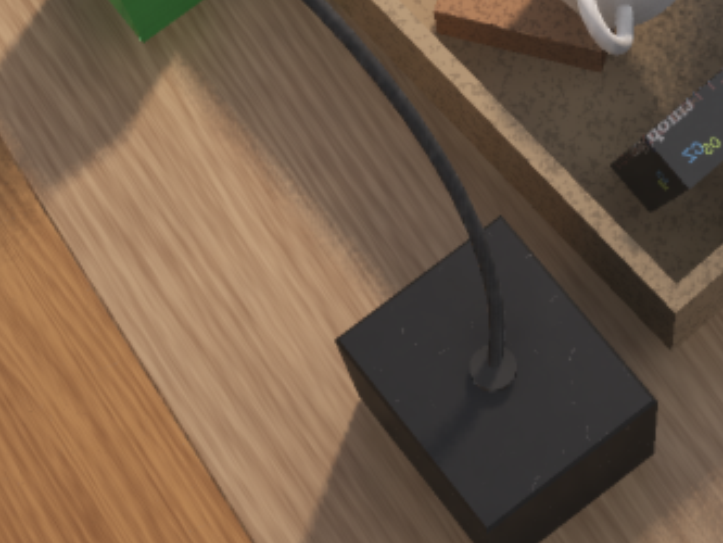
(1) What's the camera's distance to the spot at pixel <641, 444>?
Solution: It's about 3.7 feet away.
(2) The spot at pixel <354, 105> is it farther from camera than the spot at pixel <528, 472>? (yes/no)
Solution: yes
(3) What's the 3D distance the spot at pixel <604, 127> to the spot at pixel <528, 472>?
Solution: 0.9 feet or so.
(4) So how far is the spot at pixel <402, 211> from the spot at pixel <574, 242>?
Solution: Best guess: 0.3 feet.
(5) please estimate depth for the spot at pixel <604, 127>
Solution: Somewhere near 4.1 feet.
